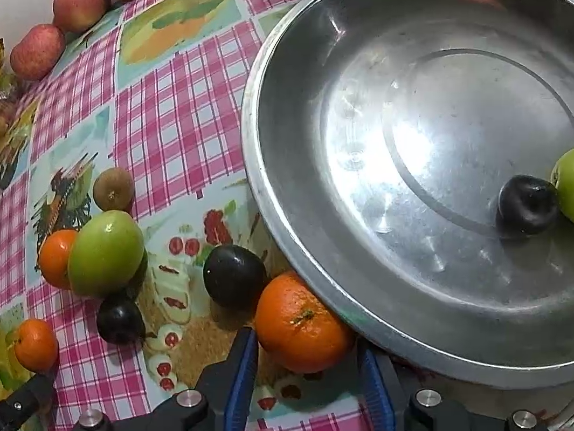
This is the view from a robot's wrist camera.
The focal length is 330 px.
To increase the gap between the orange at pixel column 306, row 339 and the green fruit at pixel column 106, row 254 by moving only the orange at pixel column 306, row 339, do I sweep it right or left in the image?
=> Right.
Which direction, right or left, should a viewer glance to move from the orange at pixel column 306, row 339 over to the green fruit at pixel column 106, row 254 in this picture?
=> Left.
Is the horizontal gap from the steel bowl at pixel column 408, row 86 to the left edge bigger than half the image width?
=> Yes.
